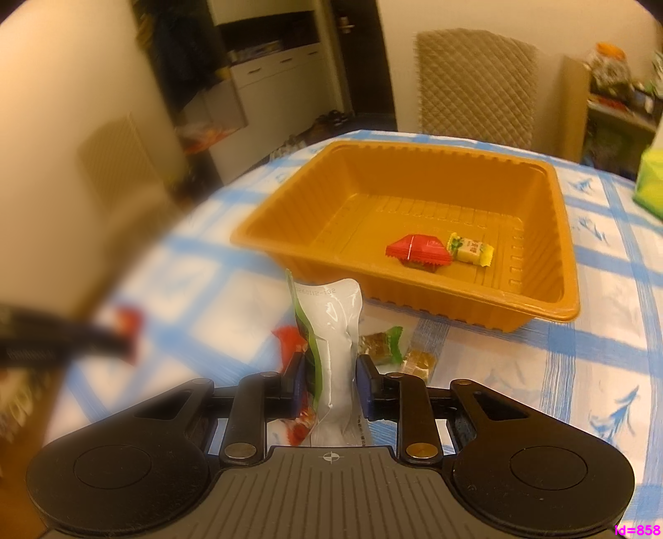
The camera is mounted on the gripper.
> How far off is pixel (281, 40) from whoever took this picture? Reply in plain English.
Seen from the camera, pixel (281, 40) lies at a depth of 2.11 metres.
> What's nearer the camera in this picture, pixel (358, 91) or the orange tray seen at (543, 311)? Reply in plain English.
Between pixel (358, 91) and the orange tray seen at (543, 311), the one more in the foreground is the orange tray seen at (543, 311).
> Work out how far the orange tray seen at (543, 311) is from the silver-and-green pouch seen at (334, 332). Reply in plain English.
A string stretched from the orange tray seen at (543, 311) to the silver-and-green pouch seen at (334, 332) would measure 0.12 metres.
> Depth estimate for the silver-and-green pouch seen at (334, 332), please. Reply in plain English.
Seen from the camera, the silver-and-green pouch seen at (334, 332) lies at a depth of 0.13 metres.
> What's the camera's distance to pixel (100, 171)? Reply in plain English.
Seen from the camera, pixel (100, 171) lies at a depth of 1.41 metres.
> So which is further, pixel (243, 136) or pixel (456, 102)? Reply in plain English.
Between pixel (243, 136) and pixel (456, 102), the more distant from the lens is pixel (243, 136).
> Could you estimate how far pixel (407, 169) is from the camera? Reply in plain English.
Looking through the camera, pixel (407, 169) is about 0.34 metres away.
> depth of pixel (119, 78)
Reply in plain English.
Looking through the camera, pixel (119, 78) is about 1.31 metres away.
